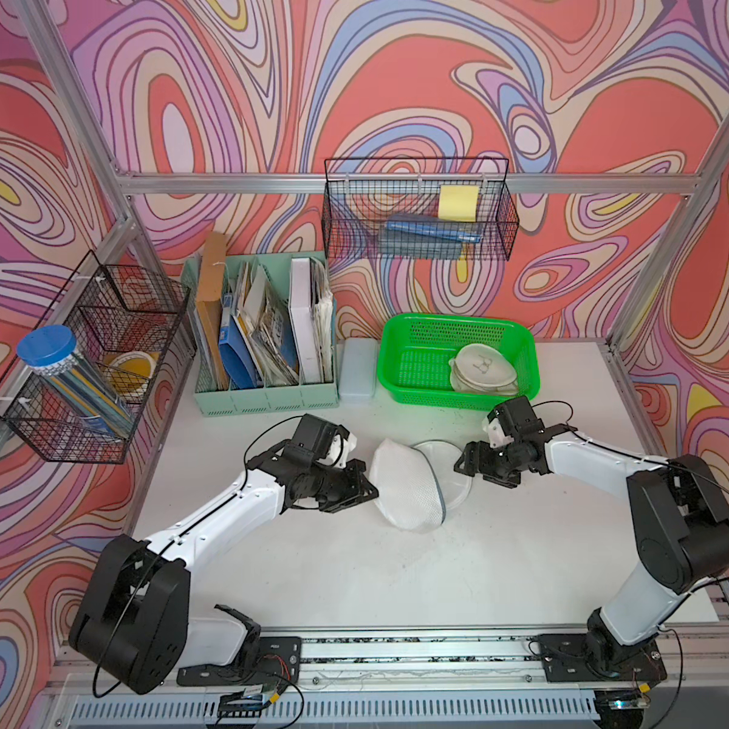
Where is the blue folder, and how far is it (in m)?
(241, 368), 0.973 m
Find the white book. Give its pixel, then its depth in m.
(309, 301), 0.940 m
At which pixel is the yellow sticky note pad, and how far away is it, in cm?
(455, 203), 90.6 cm
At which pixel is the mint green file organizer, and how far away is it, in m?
(280, 328), 1.045 m
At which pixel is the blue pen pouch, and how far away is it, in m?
(438, 231), 0.904 m
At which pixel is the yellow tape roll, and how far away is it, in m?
(130, 373), 0.714 m
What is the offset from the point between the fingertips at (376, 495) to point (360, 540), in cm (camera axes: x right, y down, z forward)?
-3.2, 10.4, 5.5
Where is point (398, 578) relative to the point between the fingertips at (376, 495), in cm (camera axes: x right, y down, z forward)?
4.1, 15.7, 0.7
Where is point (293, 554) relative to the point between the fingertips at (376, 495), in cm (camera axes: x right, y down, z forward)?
-16.1, 12.2, 3.1
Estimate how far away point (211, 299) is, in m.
0.847
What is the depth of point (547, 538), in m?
0.898
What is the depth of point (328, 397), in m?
1.070
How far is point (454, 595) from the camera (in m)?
0.831
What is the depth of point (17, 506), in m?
0.686
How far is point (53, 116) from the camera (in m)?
0.758
